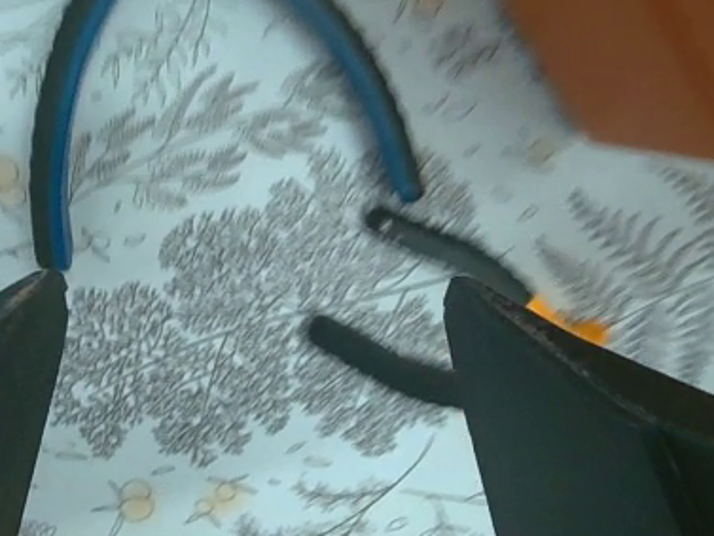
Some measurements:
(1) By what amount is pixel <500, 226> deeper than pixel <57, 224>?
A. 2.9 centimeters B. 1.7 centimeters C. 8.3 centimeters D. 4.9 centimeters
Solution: D. 4.9 centimeters
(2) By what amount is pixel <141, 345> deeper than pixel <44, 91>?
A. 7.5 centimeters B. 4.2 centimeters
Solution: B. 4.2 centimeters
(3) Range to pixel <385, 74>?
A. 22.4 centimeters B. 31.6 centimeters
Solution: A. 22.4 centimeters
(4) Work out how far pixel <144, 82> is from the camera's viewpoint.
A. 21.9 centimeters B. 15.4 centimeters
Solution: A. 21.9 centimeters
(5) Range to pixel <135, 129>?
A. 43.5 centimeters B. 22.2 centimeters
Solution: B. 22.2 centimeters
